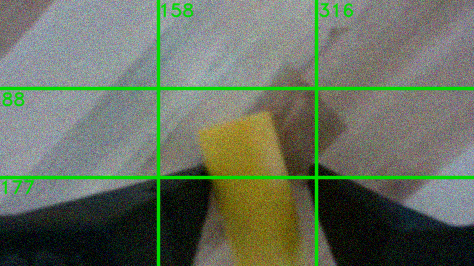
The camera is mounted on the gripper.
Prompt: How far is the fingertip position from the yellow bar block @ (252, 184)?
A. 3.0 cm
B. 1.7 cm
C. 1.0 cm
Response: A

